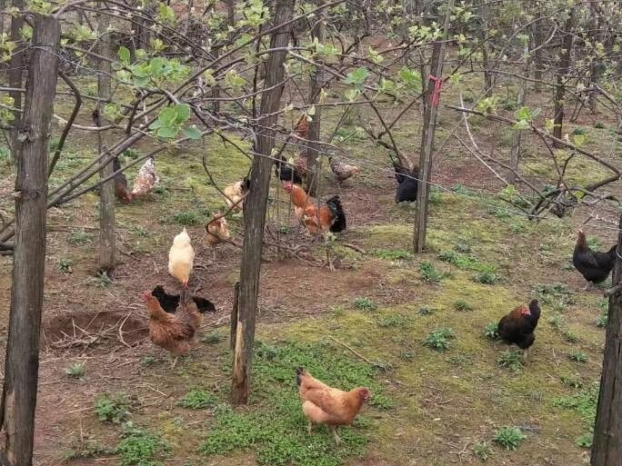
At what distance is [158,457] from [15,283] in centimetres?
158

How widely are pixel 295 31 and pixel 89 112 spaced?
589 centimetres

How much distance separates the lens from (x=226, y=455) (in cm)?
403

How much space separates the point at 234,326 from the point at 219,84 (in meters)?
1.61

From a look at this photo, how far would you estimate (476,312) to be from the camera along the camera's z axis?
5.88 m

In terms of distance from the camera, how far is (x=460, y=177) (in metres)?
9.57

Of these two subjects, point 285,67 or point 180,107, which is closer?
point 180,107

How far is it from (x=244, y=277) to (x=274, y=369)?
2.69 ft

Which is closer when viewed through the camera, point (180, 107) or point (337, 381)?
point (180, 107)

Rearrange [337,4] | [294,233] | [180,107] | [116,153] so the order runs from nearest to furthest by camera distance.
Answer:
[180,107]
[116,153]
[337,4]
[294,233]

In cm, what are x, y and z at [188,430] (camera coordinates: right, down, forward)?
(-62, 101, 420)

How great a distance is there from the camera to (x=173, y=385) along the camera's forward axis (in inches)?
183

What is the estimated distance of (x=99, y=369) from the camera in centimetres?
488

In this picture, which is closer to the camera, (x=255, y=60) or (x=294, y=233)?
(x=255, y=60)

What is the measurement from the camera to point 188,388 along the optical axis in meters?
4.61

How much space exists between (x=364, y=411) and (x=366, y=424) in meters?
0.14

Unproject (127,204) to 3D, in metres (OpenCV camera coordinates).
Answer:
(-1.68, -0.27, 7.53)

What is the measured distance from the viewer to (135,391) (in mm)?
4591

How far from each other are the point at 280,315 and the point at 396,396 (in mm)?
1183

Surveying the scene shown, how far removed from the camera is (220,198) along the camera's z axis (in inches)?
310

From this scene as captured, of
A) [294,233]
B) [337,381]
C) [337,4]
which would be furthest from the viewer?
[294,233]

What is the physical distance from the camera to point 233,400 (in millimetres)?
4413

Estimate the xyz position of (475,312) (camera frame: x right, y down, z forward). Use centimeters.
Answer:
(122, 58, 587)
